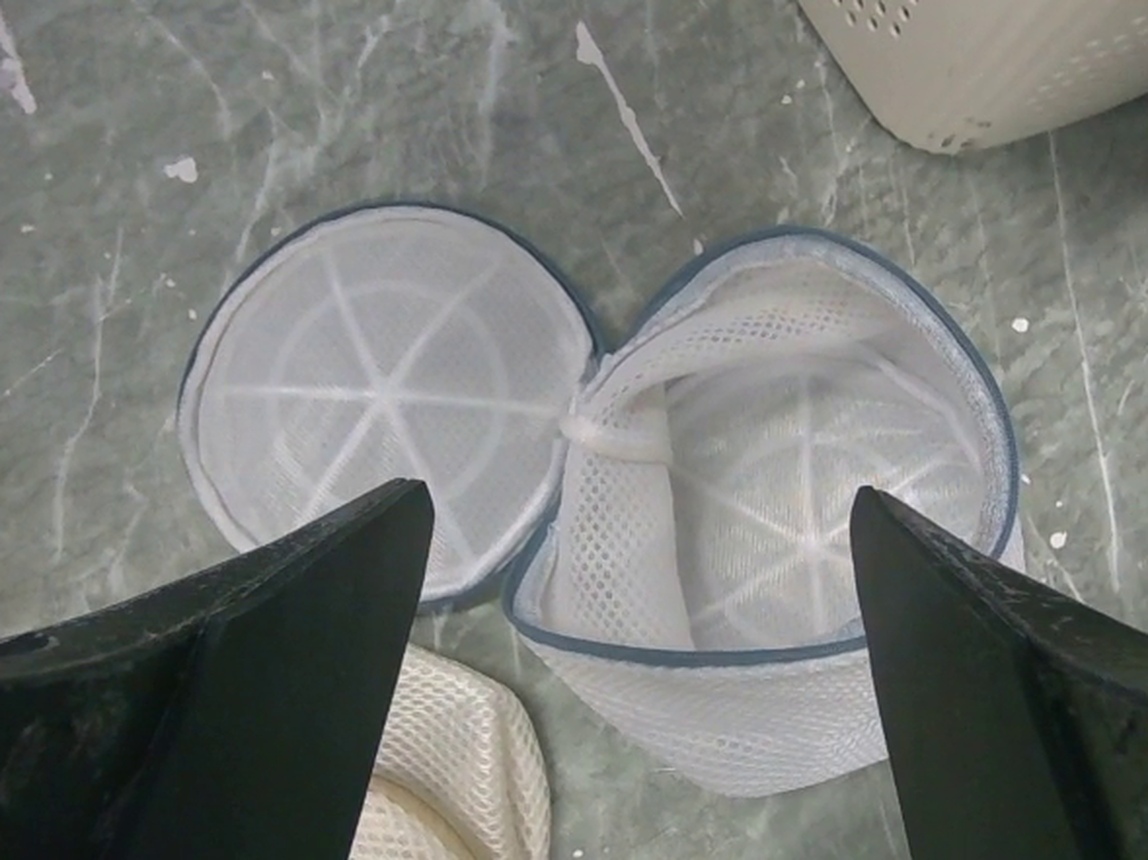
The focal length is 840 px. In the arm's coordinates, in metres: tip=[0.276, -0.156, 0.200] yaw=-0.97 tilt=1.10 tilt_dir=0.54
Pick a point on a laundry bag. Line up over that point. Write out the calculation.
Laundry bag: at (650, 469)
Spot straight below the gripper: (614, 534)
Offset right in the picture ≈ 0.011 m
Offset up in the picture ≈ 0.023 m
Picture right, in the arm's axes = (cos(yaw), sin(yaw)) = (cos(-0.97), sin(-0.97)) = (0.565, -0.825)
Picture up, in the arm's axes = (-sin(yaw), cos(yaw)) = (0.825, 0.565)
Move = offset right × picture right + offset up × picture up = 0.011 × (0.565, -0.825) + 0.023 × (0.825, 0.565) = (0.025, 0.004) m
Target = tip + move = (0.276, -0.156) + (0.025, 0.004) = (0.301, -0.152) m
Length of the move = √(0.025² + 0.004²) = 0.025 m
Lined up before moving (within 0.02 m)? 0.025 ≥ 0.02, so no
